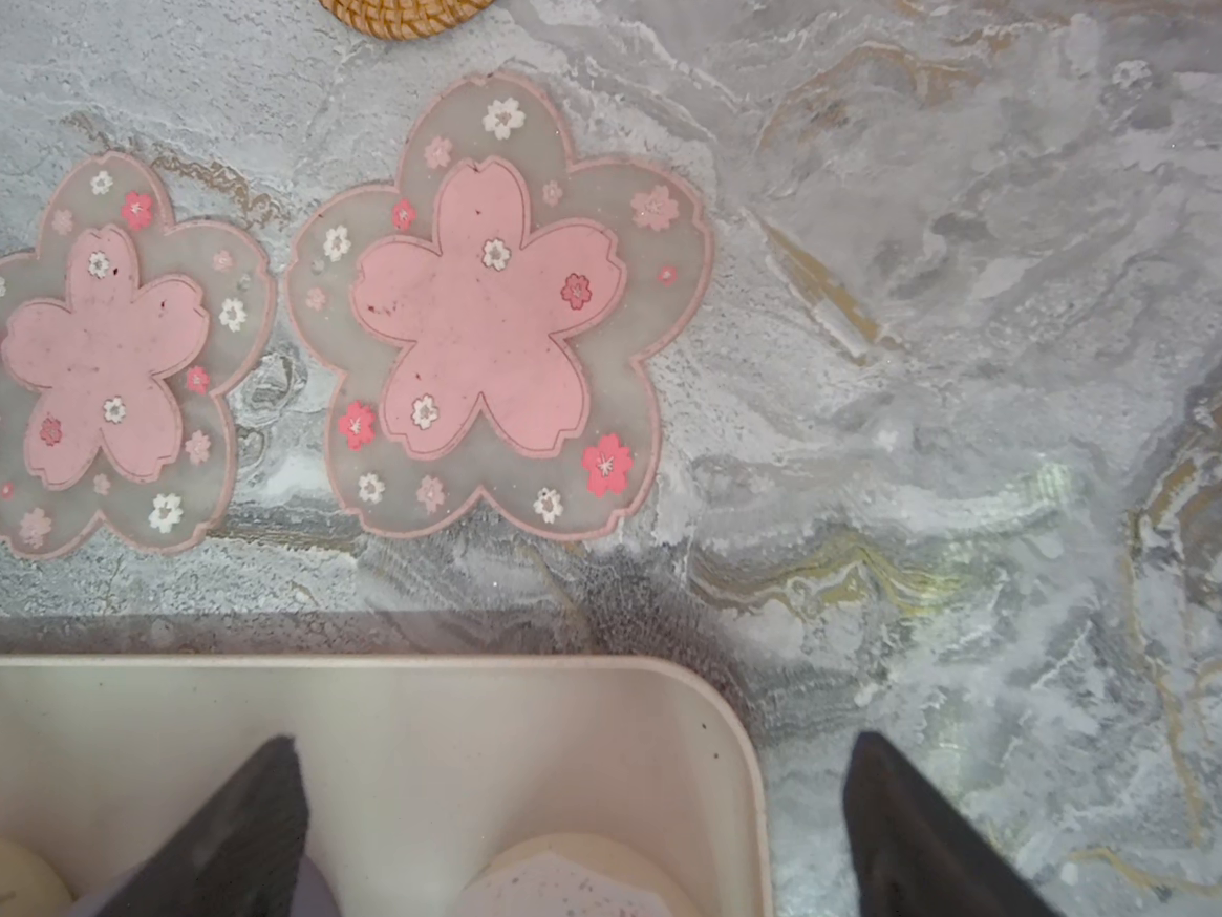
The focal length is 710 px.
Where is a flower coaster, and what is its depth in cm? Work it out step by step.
Location: (495, 285)
Edges: (428, 532), (545, 99)
Apparent size = √((545 - 428)² + (532 - 99)²) = 449 px
Actual size ≈ 14.6 cm
Depth = focal length × actual size / apparent size = 710 × 14.6 / 449 = 23.1 cm
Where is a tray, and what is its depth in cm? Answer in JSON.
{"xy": [68, 752], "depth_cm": 26.9}
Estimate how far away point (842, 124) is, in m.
0.22
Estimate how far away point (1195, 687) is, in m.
0.19
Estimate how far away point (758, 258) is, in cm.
22.4
